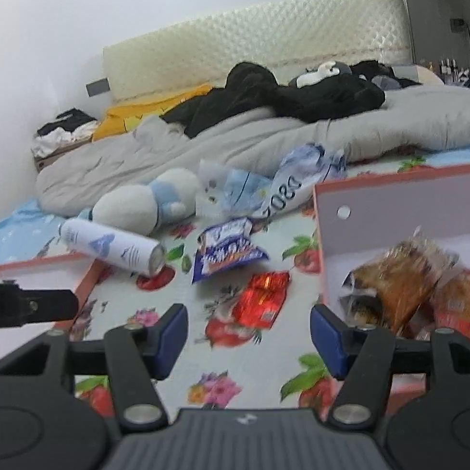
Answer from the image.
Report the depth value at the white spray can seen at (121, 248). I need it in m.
Approx. 0.542 m.

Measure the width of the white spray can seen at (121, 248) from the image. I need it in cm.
Approx. 5.8 cm.

